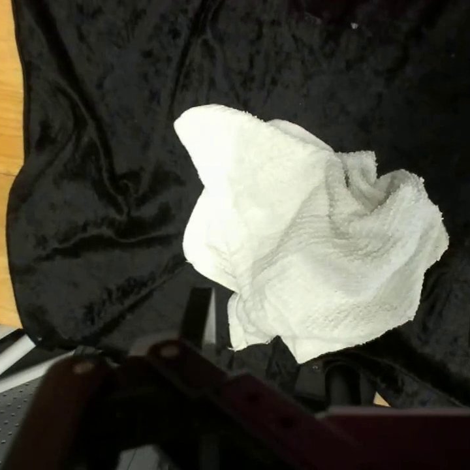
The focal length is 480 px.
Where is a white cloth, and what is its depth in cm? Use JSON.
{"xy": [317, 235], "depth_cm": 32.0}
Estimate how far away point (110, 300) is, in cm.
43.1
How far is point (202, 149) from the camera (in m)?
0.364
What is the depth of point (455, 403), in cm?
40.4
